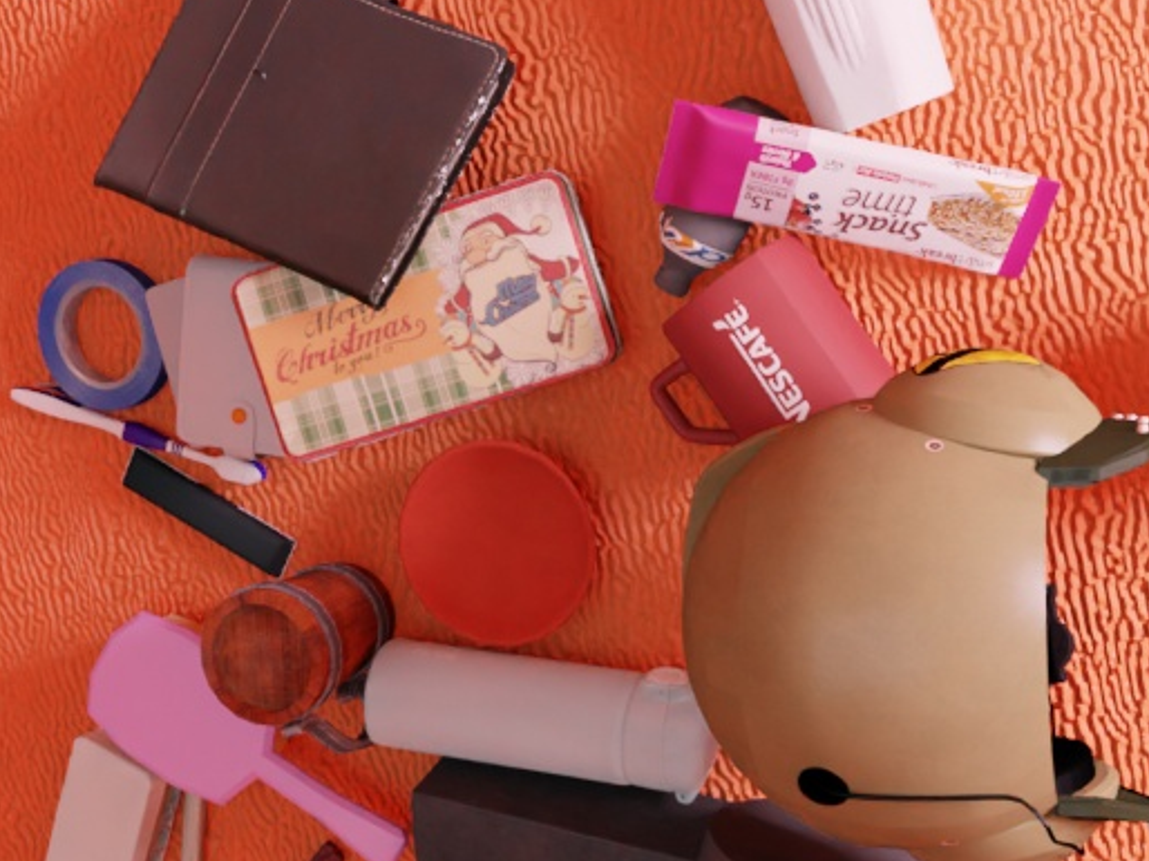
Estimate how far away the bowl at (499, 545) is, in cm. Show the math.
Edges: (499, 440), (499, 648)
Actual size across the view ≈ 12.1 cm
Apparent size = 648 - 440 = 208 px
Focal length ≈ 2050 px
Distance from the camera = focal length × actual size / apparent size = 2050 × 12.1 / 208 = 119.3 cm
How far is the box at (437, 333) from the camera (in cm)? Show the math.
Edges: (256, 370), (598, 261)
Actual size across the view ≈ 20.2 cm
Apparent size = √((598 - 256)² + (370 - 261)²) = 359 px
Distance from the camera = focal length × actual size / apparent size = 2050 × 20.2 / 359 = 115.3 cm
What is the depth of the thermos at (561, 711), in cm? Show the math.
Edges: (366, 678), (714, 741)
Actual size across the view ≈ 20.5 cm
Apparent size = √((714 - 366)² + (741 - 678)²) = 354 px
Distance from the camera = focal length × actual size / apparent size = 2050 × 20.5 / 354 = 118.7 cm
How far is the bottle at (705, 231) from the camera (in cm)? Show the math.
Edges: (771, 106), (664, 293)
Actual size across the view ≈ 11.5 cm
Apparent size = √((771 - 664)² + (293 - 106)²) = 215 px
Distance from the camera = focal length × actual size / apparent size = 2050 × 11.5 / 215 = 109.7 cm
